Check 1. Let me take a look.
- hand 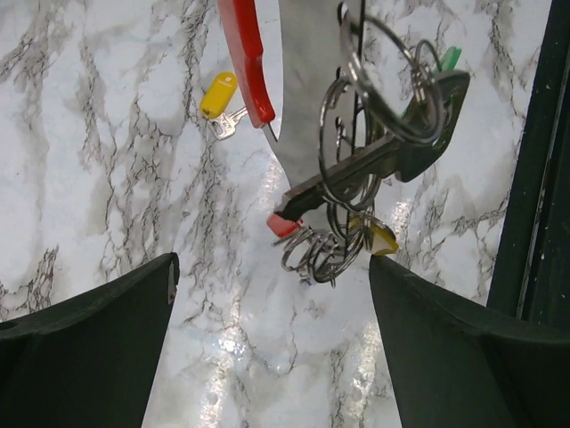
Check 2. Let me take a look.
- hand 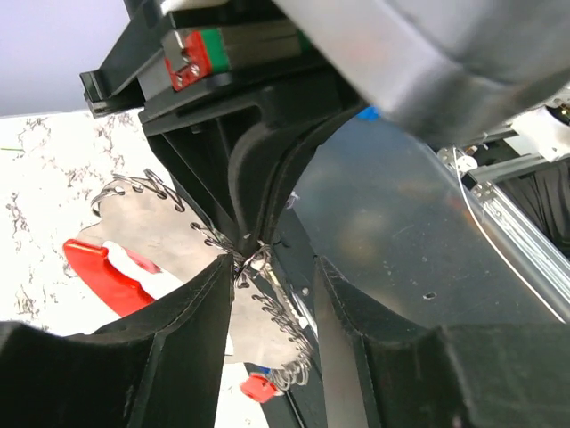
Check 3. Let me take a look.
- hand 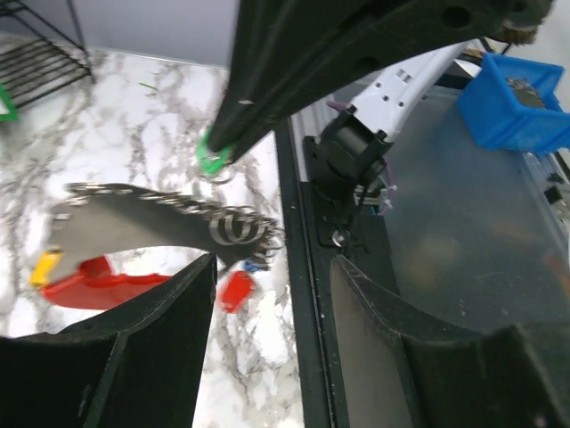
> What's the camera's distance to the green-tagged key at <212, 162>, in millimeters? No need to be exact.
159 mm
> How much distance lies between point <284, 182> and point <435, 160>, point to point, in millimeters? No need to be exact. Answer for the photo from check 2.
689 mm
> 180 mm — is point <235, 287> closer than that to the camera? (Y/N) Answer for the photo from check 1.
N
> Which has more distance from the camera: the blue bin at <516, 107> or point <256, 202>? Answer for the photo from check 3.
the blue bin at <516, 107>
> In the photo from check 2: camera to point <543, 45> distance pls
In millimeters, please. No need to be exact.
35 mm
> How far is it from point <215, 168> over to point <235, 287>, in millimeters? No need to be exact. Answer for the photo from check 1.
108 mm
